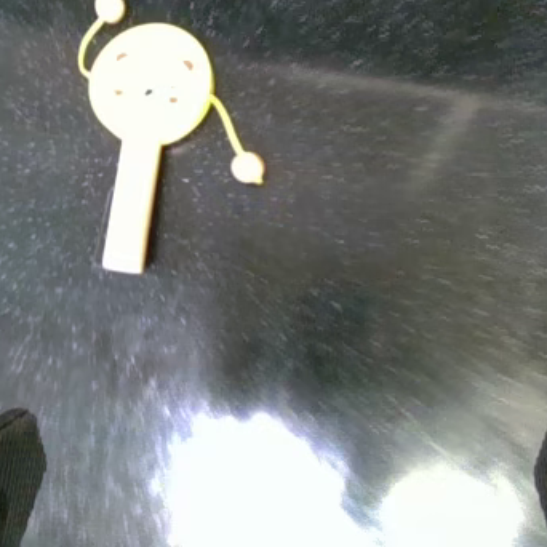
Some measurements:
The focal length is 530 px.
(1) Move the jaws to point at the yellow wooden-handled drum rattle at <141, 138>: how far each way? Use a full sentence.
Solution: For the TCP to aim directly at the yellow wooden-handled drum rattle at <141, 138>, the required in-plane correction is 58mm to the left and 23mm up.
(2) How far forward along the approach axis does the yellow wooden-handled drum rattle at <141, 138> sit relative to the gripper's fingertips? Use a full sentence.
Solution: For the fingertips to be even with the yellow wooden-handled drum rattle at <141, 138>, the arm must advance 120mm.
